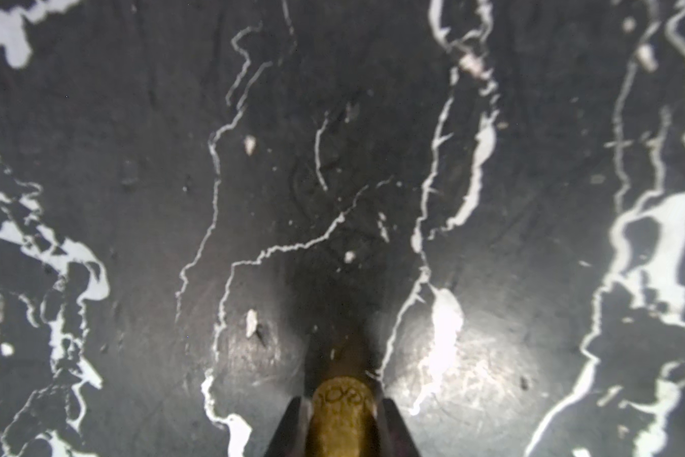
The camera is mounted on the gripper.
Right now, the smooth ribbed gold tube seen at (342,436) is 1.5 centimetres from the gripper tips.
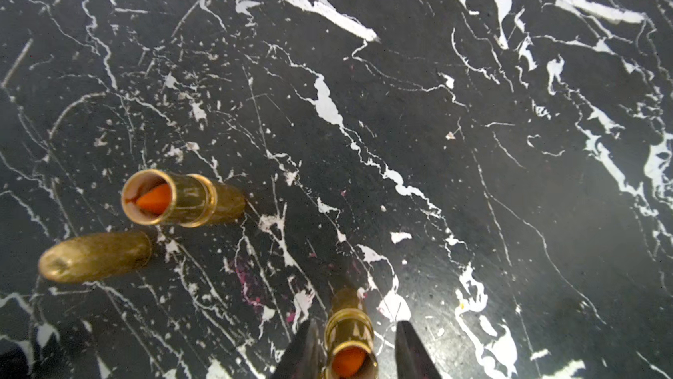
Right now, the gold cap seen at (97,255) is 11.0 centimetres from the gripper tips.
